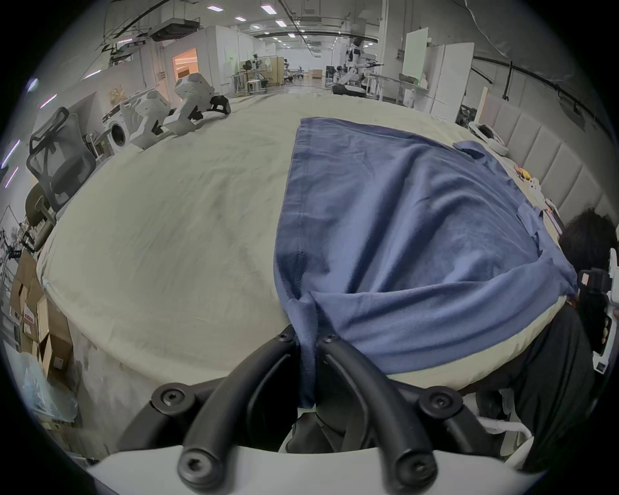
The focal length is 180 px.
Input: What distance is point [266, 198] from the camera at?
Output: I'd say 0.172 m.
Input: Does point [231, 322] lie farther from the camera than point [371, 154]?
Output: no
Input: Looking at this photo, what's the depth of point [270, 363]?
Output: Looks like 0.066 m.
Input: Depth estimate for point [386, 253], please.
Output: 0.133 m.
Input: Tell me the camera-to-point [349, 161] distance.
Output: It's roughly 0.218 m from the lens.
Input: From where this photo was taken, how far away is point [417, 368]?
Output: 0.085 m or so.
